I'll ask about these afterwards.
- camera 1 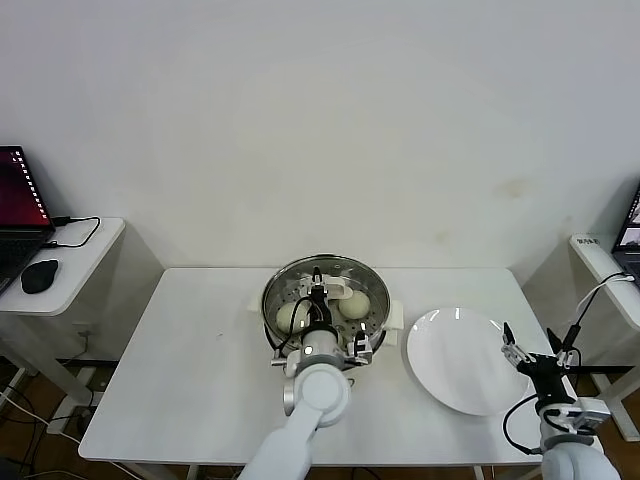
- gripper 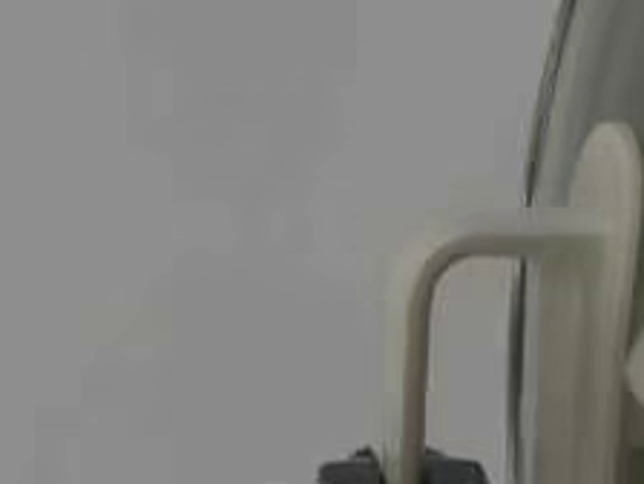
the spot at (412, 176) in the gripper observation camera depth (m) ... 0.458
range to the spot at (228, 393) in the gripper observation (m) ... 0.474
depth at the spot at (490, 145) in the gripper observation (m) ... 0.457
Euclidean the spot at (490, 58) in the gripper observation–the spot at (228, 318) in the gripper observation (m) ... 0.178
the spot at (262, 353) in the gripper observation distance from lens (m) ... 0.470
